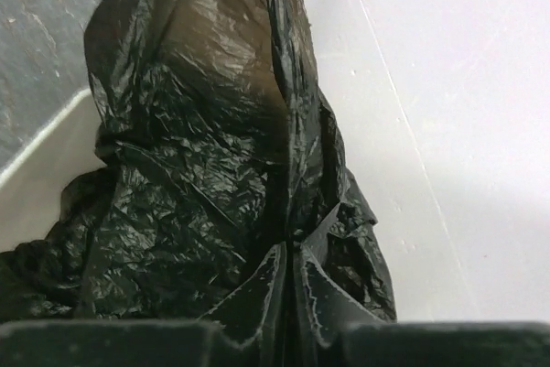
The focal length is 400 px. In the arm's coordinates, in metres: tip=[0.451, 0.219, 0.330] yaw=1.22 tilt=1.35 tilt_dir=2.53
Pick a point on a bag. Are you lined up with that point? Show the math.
Bag: at (183, 216)
Where the gripper would land if lowered straight down: (240, 261)
Error right in the picture: about -0.022 m
Error up in the picture: about 0.016 m
Picture right, in the arm's axes = (cos(yaw), sin(yaw)) = (cos(1.22), sin(1.22)) = (0.344, 0.939)
Picture up, in the arm's axes = (-sin(yaw), cos(yaw)) = (-0.939, 0.344)
Move = error right * picture right + error up * picture up = -0.022 * (0.344, 0.939) + 0.016 * (-0.939, 0.344) = (-0.023, -0.015) m
New position = tip + move = (0.451, 0.219) + (-0.023, -0.015) = (0.428, 0.204) m
Distance to move = sqrt((-0.023)^2 + (-0.015)^2) = 0.027 m
Lined up (within 0.02 m)? 0.027 >= 0.02, so no
